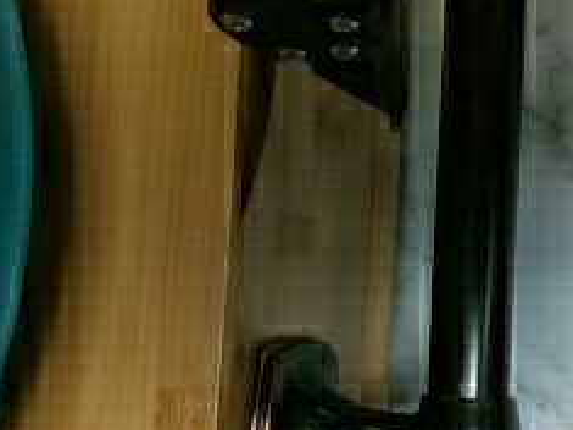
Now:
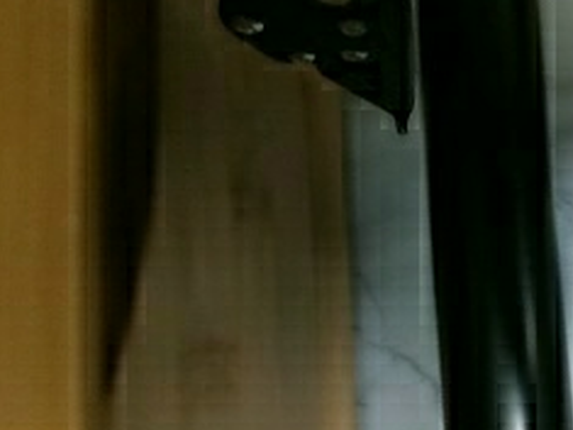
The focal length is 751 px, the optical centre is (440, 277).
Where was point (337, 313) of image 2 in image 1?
[385, 220]
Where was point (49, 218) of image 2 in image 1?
[219, 118]
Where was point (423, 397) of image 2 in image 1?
hidden
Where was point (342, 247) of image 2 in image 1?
[395, 174]
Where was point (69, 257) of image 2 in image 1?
[227, 140]
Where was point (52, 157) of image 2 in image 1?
[223, 84]
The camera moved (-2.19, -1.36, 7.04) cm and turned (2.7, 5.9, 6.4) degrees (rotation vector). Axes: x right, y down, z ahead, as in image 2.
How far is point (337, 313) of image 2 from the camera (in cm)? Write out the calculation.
Same point in image 1: (385, 220)
Lens distortion: small
Without the rotation = (385, 220) rotated by (-2.7, -5.9, -6.4) degrees = (303, 266)
Parallax in y = 266 - 313 = -47 px
Pixels from centre = 266 - 277 = -11 px
Depth = (focal length * move down - pixels from centre * move ahead) / parallax = (751 * (-1.36) - (-11) * 7.04) / (-47) = (-1021.36 - (-77.44)) / (-47) = -943.92 / (-47) = 20.1 cm
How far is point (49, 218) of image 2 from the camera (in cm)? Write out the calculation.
Same point in image 1: (219, 118)
Lens distortion: small
Without the rotation = (219, 118) rotated by (-2.7, -5.9, -6.4) degrees = (119, 180)
Parallax in x = 119 - 49 = 70 px
Pixels from centre = 119 - 440 = -321 px
Depth = (focal length * move right - pixels from centre * move ahead) / parallax = (751 * (-2.19) - (-321) * 7.04) / 70 = (-1644.69 - (-2259.84)) / 70 = 615.15 / 70 = 8.8 cm
